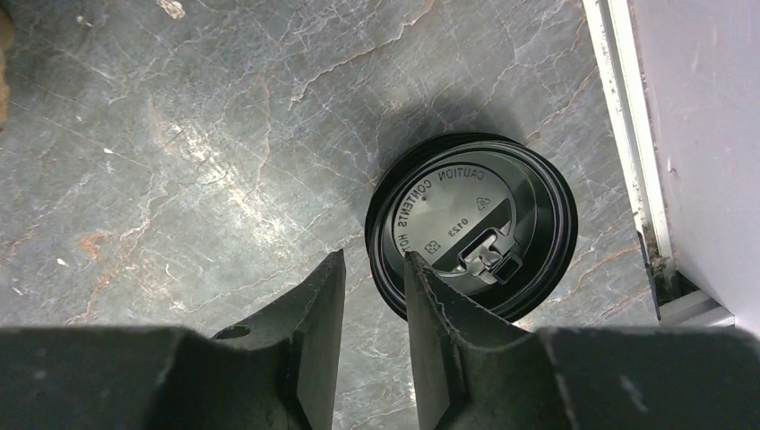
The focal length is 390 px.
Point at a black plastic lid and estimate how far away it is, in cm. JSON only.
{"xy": [473, 203], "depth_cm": 17.6}
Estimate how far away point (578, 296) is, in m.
0.250
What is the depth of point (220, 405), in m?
0.043
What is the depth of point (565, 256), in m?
0.178
